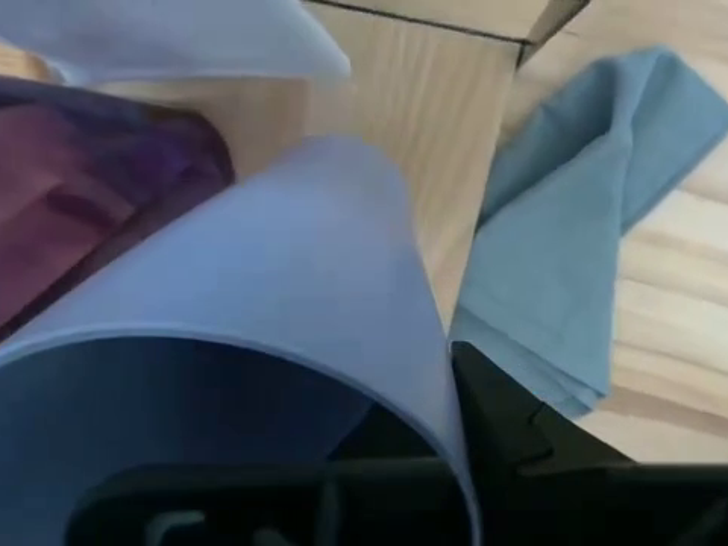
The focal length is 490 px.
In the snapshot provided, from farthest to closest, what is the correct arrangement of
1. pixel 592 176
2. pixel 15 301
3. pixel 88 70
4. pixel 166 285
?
pixel 592 176
pixel 88 70
pixel 15 301
pixel 166 285

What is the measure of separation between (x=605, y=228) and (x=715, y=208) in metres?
0.06

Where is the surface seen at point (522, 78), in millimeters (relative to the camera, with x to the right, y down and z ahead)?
(78, -96, 238)

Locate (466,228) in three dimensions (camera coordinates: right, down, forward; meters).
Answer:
(0.048, -0.021, 0.227)

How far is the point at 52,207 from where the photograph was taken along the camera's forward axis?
131mm

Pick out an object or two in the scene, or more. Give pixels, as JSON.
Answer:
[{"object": "lavender cup", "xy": [229, 319]}]

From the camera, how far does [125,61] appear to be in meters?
0.19

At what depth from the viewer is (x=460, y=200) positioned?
0.22 m

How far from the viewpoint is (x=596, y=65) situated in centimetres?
21.2

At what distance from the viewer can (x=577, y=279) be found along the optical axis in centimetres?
25.5

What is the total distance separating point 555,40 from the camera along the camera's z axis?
229 mm

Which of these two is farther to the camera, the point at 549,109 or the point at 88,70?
the point at 549,109

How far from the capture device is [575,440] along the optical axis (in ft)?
0.21

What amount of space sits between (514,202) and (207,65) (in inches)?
5.85

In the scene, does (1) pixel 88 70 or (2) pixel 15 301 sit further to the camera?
(1) pixel 88 70

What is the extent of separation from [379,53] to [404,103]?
23 millimetres

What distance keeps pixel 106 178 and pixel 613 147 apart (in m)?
0.20

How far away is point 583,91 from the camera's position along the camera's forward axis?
0.722ft
